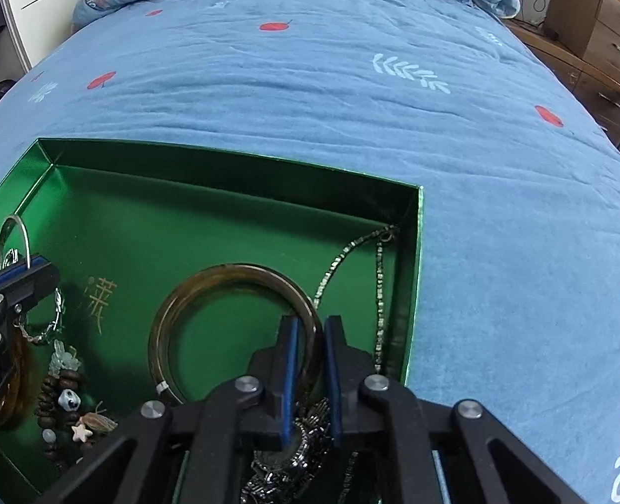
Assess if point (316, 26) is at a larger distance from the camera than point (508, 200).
yep
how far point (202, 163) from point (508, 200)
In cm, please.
19.9 cm
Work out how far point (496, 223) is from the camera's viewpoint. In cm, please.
Roughly 16.8 cm.
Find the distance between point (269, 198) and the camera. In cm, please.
Maybe 16.6 cm.
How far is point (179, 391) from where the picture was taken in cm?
Around 11.4 cm.
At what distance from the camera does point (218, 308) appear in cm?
The depth is 13.7 cm.
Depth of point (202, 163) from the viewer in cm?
Looks like 15.6 cm.
